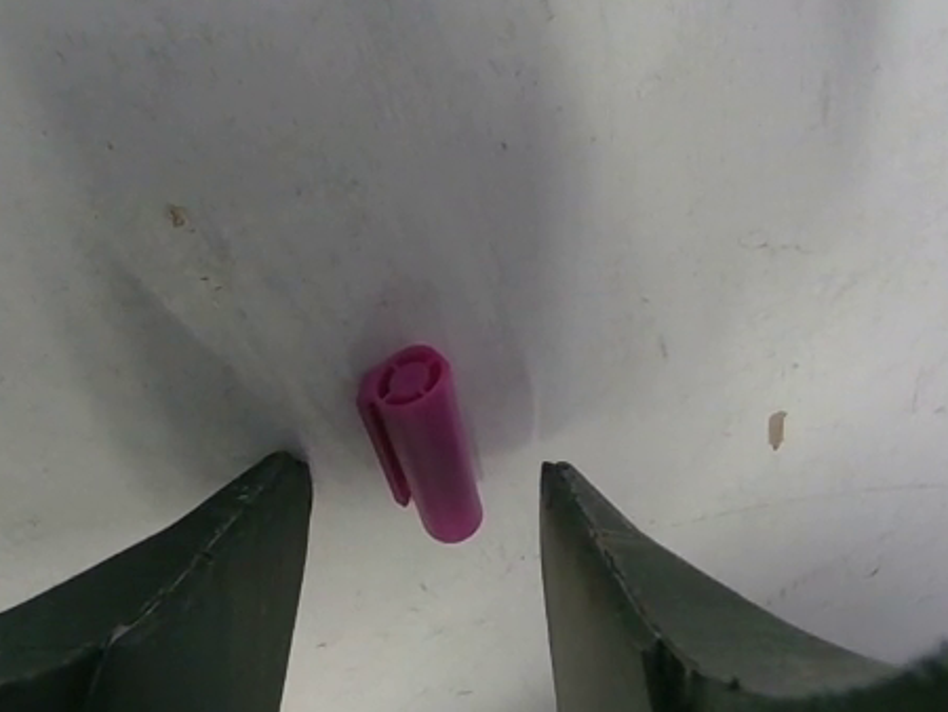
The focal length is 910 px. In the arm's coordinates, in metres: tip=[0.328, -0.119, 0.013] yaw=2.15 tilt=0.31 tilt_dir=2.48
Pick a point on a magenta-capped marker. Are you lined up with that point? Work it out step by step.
Magenta-capped marker: at (405, 401)
Going straight down, the gripper lands at: (416, 475)
Offset right in the picture ≈ -0.002 m
Offset up in the picture ≈ 0.019 m
Picture right, in the arm's axes = (cos(yaw), sin(yaw)) = (cos(2.15), sin(2.15)) = (-0.547, 0.837)
Picture up, in the arm's axes = (-sin(yaw), cos(yaw)) = (-0.837, -0.547)
Move = offset right × picture right + offset up × picture up = -0.002 × (-0.547, 0.837) + 0.019 × (-0.837, -0.547) = (-0.015, -0.012) m
Target = tip + move = (0.328, -0.119) + (-0.015, -0.012) = (0.313, -0.131) m
Length of the move = √((-0.015)² + (-0.012)²) = 0.019 m
Lined up (within 0.02 m)? 0.019 < 0.02, so yes
